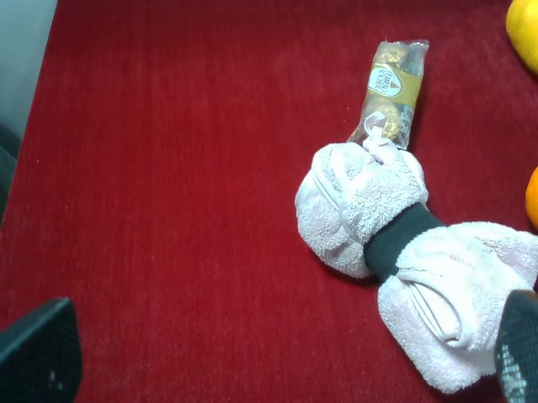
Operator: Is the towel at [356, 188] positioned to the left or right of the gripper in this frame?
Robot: Right
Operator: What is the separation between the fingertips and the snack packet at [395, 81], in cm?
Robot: 38.2 centimetres
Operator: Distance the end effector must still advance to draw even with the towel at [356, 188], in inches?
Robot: 8.4 inches
